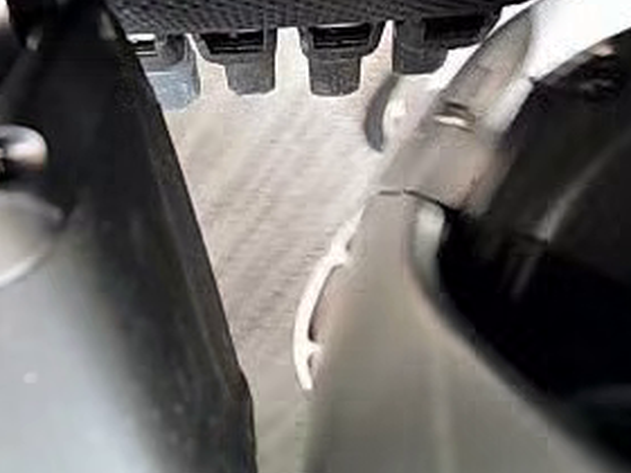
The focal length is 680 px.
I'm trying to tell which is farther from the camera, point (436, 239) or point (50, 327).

point (436, 239)

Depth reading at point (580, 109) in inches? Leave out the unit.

3.3

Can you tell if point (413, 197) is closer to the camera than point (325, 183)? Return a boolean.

true

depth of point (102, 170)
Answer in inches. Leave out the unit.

2.0

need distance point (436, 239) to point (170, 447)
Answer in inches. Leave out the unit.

1.5

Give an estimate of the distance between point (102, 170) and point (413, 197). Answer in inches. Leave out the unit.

1.9

